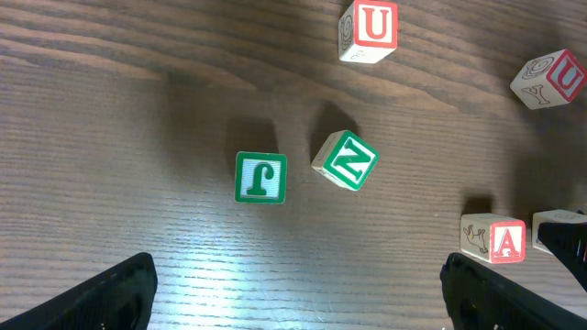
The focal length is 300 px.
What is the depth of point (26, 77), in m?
0.179
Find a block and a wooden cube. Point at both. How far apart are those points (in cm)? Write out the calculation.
Block: at (547, 85), depth ≈ 22.0 cm
Wooden cube: at (261, 168), depth ≈ 17.8 cm
Difference across the image ≈ 21.7 cm
Depth difference = 22.0 − 17.8 = 4.2 cm
Distance = √(difference across the image² + depth difference²) = √(21.7² + 4.2²) = 22.1 cm
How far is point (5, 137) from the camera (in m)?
0.177
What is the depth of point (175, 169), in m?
0.197
